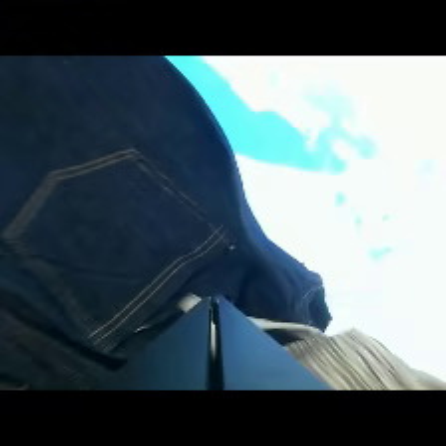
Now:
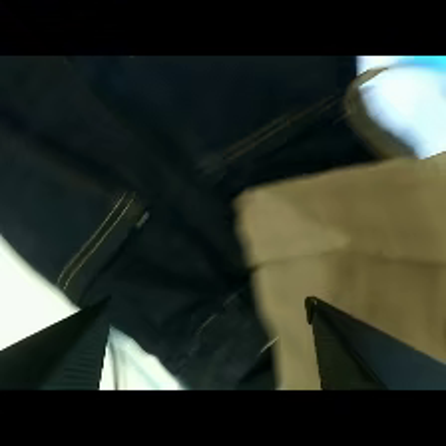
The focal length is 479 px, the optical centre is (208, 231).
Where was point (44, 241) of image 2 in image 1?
out of view
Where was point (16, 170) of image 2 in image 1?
out of view
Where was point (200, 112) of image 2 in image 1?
[86, 291]
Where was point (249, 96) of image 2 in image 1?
[132, 263]
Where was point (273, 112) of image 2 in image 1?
[157, 273]
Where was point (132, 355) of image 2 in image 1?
out of view
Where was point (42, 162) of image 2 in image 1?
out of view
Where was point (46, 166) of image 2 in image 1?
out of view
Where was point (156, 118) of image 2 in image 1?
[43, 309]
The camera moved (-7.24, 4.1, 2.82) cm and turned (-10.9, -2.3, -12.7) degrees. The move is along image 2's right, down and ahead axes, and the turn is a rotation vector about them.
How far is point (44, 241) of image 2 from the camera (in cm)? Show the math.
Same point in image 1: out of view, so can't triangulate
Depth by eye ≈ 31.4 cm
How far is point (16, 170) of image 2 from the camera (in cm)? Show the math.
Same point in image 1: out of view, so can't triangulate
Depth by eye ≈ 31.1 cm
